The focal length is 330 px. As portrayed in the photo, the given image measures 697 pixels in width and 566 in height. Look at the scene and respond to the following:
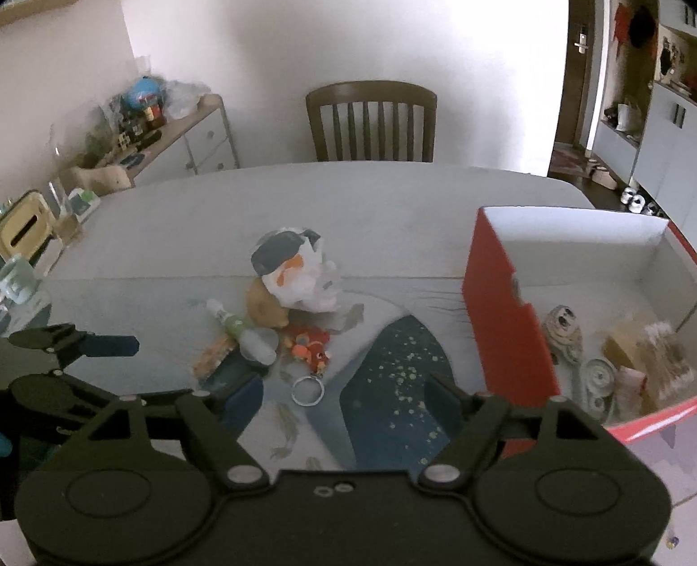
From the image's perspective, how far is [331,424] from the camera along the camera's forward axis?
26.0cm

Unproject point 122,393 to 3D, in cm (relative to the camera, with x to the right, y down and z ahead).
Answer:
(-24.7, 11.7, 28.8)

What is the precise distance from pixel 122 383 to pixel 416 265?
0.367 metres

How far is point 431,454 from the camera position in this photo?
0.766ft

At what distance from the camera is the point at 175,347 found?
32.8 cm

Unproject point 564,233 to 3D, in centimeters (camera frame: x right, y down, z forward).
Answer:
(22.0, -5.3, 28.8)

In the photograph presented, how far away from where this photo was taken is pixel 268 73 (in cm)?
100.7

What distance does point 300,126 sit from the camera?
1.160 m

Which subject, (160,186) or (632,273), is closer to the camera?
(632,273)

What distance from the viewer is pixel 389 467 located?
0.230 m

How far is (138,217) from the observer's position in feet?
1.813

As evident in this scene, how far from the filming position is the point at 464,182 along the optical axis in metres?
0.511

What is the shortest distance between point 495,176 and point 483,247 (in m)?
0.330

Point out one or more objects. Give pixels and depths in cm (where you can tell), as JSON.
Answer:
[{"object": "metal key ring", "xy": [309, 390]}, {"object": "mug", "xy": [15, 280]}, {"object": "cluttered sideboard", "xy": [172, 137], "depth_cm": 84.4}, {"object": "green band", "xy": [237, 327]}, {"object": "wooden chair", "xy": [372, 121], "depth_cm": 110.8}, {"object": "red box", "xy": [504, 325], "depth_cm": 23.2}]

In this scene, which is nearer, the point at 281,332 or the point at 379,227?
the point at 281,332

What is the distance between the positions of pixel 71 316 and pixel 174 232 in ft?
0.731

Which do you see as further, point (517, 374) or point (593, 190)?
point (593, 190)

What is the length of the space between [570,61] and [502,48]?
1.988 meters
